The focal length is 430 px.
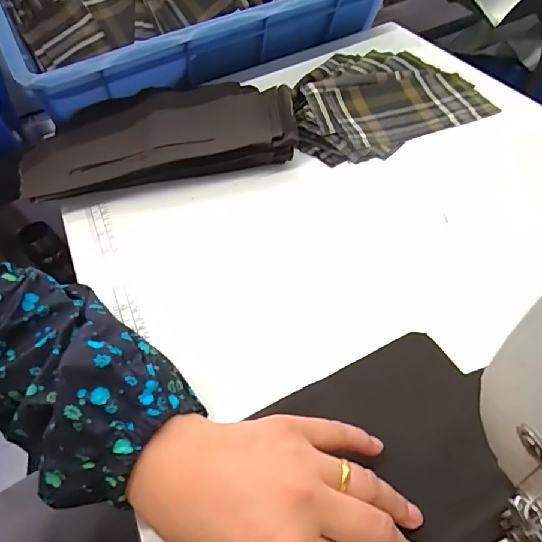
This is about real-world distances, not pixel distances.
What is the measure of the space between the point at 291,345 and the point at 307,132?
0.269m

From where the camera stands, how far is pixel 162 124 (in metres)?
0.501

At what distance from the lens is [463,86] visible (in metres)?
0.524

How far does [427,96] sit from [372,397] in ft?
1.254

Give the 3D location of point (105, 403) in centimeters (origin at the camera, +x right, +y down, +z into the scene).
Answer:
(-9.0, 7.2, 23.5)

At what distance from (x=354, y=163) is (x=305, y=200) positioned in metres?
0.067

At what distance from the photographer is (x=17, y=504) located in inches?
16.72

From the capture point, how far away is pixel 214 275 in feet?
1.745

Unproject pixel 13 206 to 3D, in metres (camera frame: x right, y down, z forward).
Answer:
(-0.475, -0.119, 0.796)

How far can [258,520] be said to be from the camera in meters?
0.204

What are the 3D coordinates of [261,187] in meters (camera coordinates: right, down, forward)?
(-0.011, -0.092, 0.473)

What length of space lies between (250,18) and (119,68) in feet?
0.584

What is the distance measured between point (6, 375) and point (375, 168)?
38.8 centimetres

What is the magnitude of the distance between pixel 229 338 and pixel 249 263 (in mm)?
106

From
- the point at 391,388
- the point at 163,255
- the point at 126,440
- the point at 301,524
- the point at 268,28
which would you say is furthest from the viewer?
the point at 268,28

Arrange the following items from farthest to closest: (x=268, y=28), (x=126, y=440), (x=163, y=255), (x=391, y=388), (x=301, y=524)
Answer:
(x=268, y=28)
(x=163, y=255)
(x=391, y=388)
(x=126, y=440)
(x=301, y=524)

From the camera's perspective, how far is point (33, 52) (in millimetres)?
554

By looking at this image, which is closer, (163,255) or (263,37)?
(163,255)

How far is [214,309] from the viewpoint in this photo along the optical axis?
1.805ft

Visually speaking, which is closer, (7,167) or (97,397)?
(97,397)

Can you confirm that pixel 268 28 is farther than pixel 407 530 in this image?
Yes

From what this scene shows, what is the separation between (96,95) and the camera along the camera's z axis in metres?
0.546

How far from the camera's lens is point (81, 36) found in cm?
57.4
